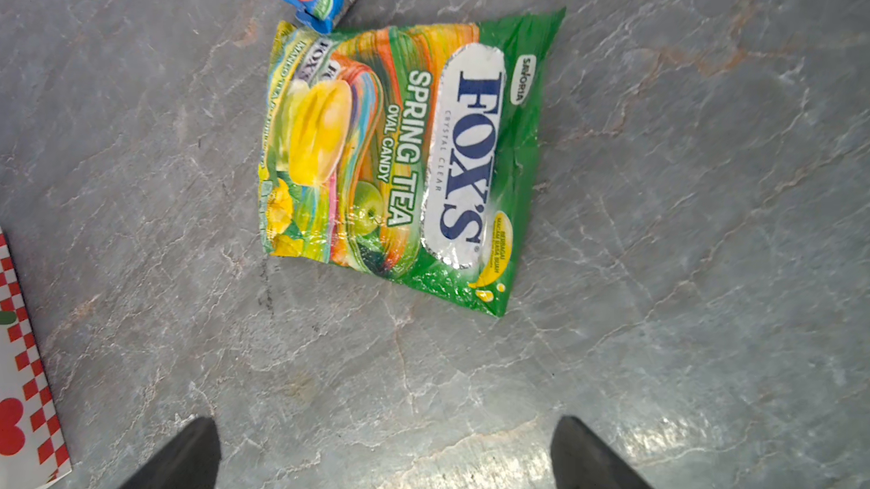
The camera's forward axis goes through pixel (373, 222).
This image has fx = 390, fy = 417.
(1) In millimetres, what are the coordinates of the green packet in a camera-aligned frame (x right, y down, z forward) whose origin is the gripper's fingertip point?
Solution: 8, -74, 83
